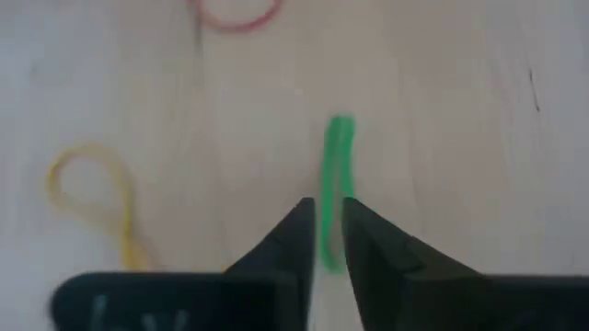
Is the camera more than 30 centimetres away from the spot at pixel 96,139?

no

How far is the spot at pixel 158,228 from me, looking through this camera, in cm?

14.8 centimetres

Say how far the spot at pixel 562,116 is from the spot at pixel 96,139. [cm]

23.5 centimetres

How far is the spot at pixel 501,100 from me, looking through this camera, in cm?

14.9 centimetres

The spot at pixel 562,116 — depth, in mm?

149 millimetres

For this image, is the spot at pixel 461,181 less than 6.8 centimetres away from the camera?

no

